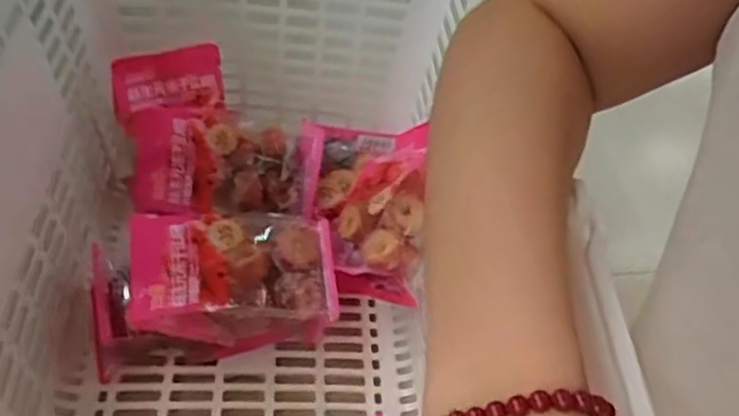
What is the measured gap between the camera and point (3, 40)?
16.13 inches

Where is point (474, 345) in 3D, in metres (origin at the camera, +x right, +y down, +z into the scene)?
(0.032, 0.042, 0.209)

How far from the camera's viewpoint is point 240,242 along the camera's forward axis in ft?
1.506

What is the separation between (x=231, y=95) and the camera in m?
0.588

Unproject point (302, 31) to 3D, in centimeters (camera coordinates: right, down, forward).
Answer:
(-5.4, -14.4, 55.7)

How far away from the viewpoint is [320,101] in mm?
592

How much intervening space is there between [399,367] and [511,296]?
0.968 feet

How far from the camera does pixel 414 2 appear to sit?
521mm

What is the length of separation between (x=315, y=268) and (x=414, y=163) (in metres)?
0.101

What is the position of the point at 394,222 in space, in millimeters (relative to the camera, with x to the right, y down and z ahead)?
(18, 10, 476)

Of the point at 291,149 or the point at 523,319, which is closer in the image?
the point at 523,319

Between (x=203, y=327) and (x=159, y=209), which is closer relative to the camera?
(x=203, y=327)

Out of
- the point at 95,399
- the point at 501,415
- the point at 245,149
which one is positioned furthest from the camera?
the point at 245,149

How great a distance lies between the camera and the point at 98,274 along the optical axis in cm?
46.1

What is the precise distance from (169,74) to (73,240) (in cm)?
14.0

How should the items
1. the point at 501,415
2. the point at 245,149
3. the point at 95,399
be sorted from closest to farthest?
the point at 501,415 → the point at 95,399 → the point at 245,149

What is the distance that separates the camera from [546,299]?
0.206m

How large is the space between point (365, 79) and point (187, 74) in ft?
0.492

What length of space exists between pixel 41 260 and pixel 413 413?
0.871 feet

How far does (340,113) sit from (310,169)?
0.092 metres

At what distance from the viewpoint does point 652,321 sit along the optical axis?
259 millimetres

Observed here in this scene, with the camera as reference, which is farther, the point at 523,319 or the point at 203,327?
the point at 203,327

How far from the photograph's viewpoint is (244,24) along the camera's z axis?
554mm
